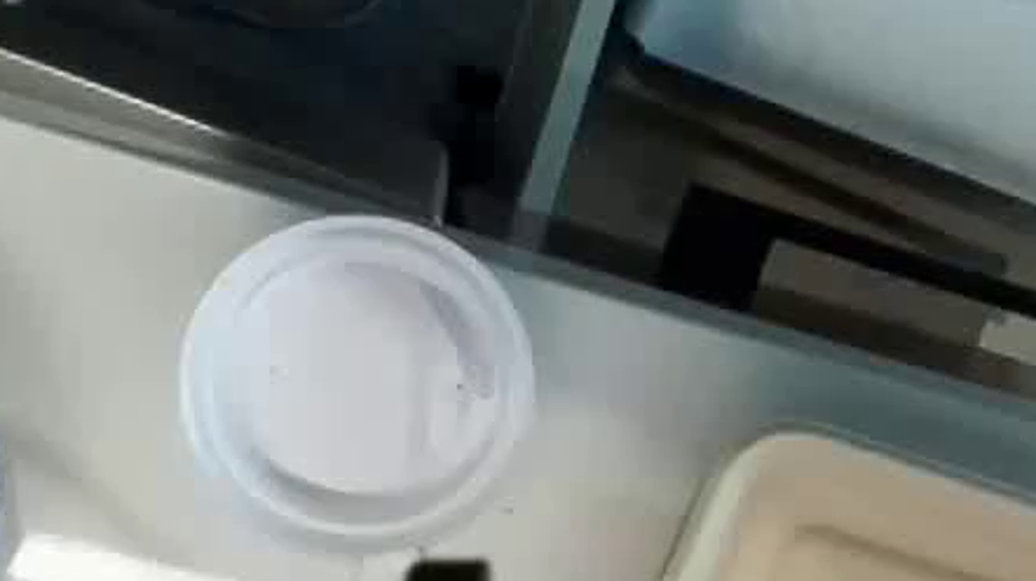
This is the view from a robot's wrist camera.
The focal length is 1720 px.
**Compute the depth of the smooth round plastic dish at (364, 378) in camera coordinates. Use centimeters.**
47.0 centimeters

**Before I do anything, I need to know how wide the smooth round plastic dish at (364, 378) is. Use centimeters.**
9.4 centimeters

